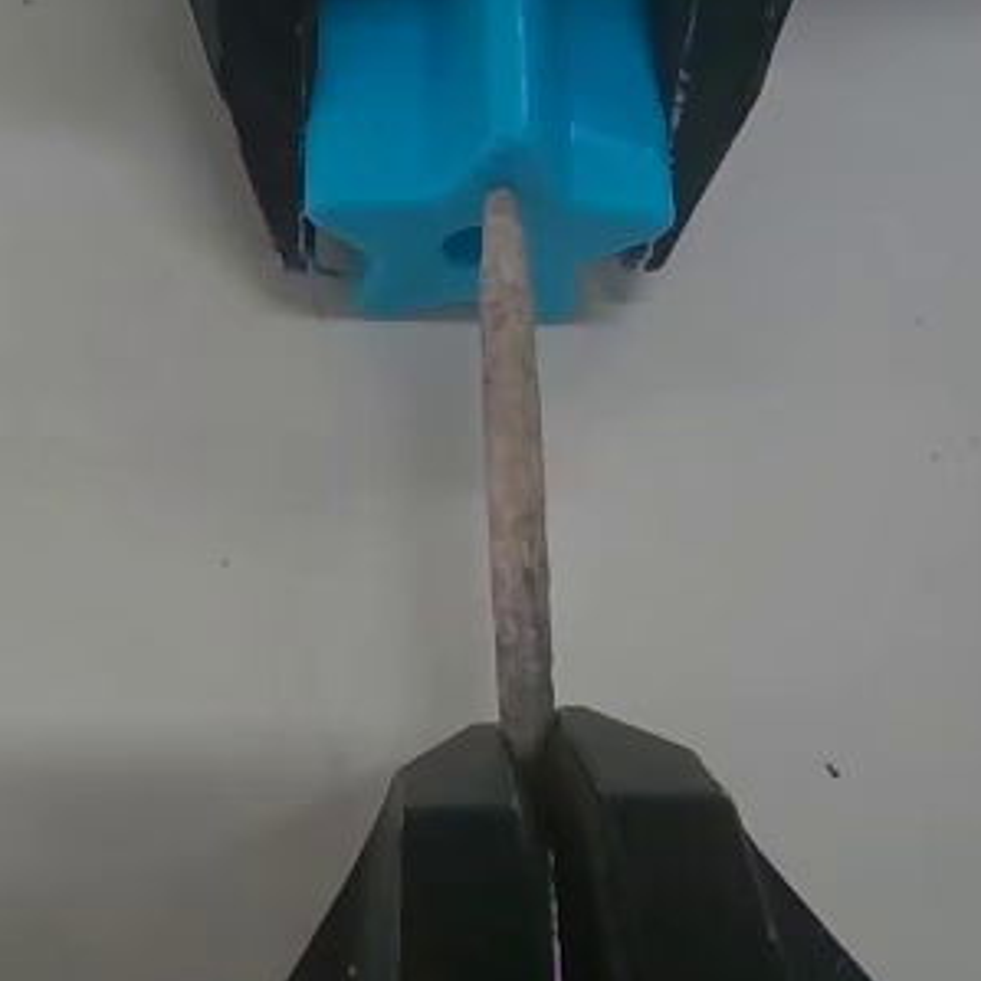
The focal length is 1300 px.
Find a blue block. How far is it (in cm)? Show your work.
Location: (487, 31)
Opposite edges: (316, 90), (657, 90)
Size in the image = 657 - 316 = 341 px
True size ≈ 2.9 cm
Distance = focal length * true size / size in the image = 1300 * 2.9 / 341 = 11.1 cm
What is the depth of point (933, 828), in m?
0.120
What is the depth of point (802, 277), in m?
0.135
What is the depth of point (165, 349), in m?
0.125
